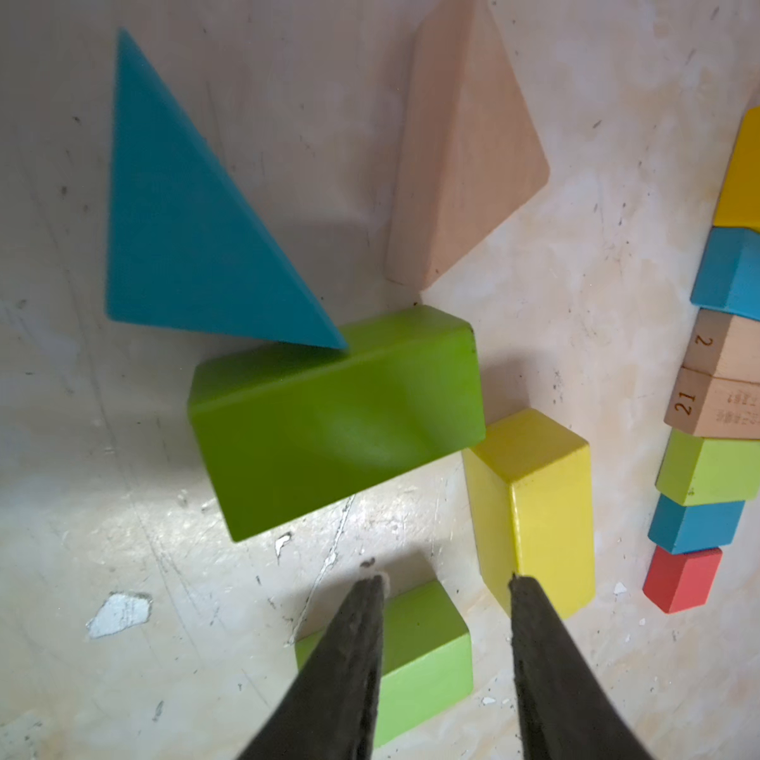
Prompt: Suppose the teal wedge at (183,218) doesn't move. Would the gripper need to move left to come in line with it?
Response: Yes.

Prompt: In comparison with the dark green bar at (336,414), is the tan wedge at (458,151) positioned left or right in the photo?
Response: right

Prompt: To end up at the light green block at (423,657), should the teal wedge at (183,218) be nudged left or right?
Response: right

